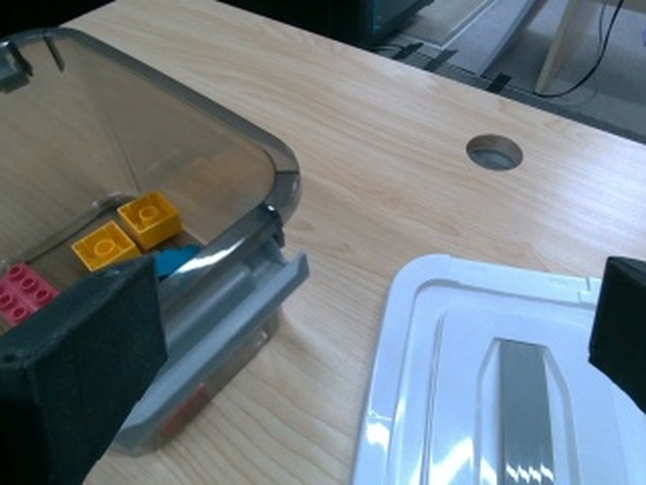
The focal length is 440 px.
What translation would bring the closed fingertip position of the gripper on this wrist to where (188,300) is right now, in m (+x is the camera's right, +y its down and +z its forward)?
(-0.062, 0.014, 0.049)

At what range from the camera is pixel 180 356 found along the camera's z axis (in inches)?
6.55

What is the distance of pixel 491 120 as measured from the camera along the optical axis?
41.5 cm

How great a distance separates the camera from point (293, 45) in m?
0.518

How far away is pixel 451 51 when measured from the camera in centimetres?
171.2

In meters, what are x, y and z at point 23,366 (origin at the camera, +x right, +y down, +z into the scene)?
(-0.035, 0.015, 0.052)

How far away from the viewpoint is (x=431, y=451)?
0.229 meters

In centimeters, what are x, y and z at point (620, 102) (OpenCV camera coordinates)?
(105.3, -49.7, 149.8)

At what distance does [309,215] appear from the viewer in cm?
34.9

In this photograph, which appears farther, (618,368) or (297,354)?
(297,354)

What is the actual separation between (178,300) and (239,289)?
0.028 metres

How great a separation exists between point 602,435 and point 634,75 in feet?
6.109

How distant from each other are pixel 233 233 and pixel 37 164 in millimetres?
230

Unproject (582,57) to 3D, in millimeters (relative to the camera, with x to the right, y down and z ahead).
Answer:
(999, -711, 1637)

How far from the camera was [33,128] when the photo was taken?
308mm

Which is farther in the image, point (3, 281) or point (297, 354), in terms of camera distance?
point (3, 281)

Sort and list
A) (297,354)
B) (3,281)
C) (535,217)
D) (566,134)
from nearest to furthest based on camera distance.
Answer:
(297,354)
(3,281)
(535,217)
(566,134)

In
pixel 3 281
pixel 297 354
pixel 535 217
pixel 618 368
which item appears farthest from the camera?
pixel 535 217

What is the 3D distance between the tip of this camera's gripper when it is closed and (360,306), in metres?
0.188

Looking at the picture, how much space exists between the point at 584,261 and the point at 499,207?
73 millimetres

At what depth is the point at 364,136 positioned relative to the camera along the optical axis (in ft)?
1.335

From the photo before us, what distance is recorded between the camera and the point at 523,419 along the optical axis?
0.233m

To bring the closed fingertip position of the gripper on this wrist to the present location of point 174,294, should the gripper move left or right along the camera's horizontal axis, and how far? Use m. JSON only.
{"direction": "left", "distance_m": 0.066}

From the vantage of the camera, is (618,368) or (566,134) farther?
(566,134)

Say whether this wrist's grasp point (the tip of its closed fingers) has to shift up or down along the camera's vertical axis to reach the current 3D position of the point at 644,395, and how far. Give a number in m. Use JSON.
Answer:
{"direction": "down", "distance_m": 0.020}

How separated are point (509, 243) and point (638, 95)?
164.0 cm

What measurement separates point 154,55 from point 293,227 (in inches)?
12.63
